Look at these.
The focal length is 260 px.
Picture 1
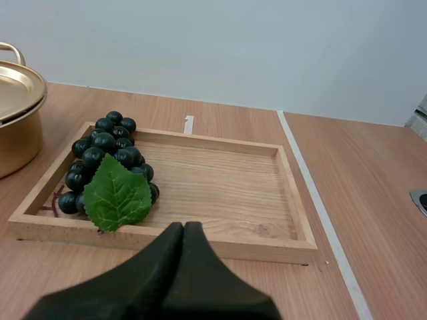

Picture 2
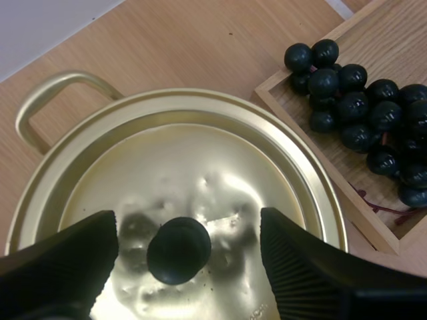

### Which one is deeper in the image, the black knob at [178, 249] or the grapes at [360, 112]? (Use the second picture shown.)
The grapes.

